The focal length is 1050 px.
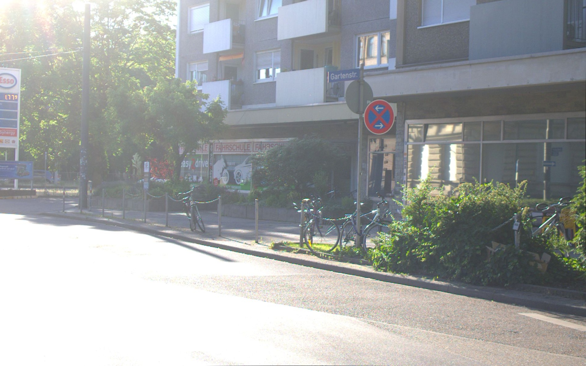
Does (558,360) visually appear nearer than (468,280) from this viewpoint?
Yes

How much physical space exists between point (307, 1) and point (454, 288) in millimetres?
30859

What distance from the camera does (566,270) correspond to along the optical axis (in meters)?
14.8

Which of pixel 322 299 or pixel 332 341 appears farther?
pixel 322 299

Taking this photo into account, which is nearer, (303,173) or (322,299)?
(322,299)

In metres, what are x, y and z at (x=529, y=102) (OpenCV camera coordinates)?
(5.64, -1.80, 24.76)

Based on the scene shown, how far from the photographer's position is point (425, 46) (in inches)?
1106

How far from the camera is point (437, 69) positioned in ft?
83.2

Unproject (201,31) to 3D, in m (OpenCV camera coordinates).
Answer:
(-4.45, -7.28, 51.99)

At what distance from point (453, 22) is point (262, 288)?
1517 cm

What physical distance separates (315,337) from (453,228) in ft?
19.2

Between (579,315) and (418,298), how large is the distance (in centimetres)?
218

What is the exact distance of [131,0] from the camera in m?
65.0

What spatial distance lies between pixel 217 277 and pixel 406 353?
692cm

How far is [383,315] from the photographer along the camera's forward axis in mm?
11545

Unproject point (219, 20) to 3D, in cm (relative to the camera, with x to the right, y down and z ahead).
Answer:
(-341, -751, 4987)

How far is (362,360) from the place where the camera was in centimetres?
855

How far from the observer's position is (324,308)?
1211cm

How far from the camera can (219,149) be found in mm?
49807

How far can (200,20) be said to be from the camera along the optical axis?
5197cm

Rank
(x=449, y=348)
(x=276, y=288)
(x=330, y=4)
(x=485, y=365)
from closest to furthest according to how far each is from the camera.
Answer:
(x=485, y=365)
(x=449, y=348)
(x=276, y=288)
(x=330, y=4)

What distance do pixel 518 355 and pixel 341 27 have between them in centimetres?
3246

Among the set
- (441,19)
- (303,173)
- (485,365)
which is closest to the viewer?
(485,365)
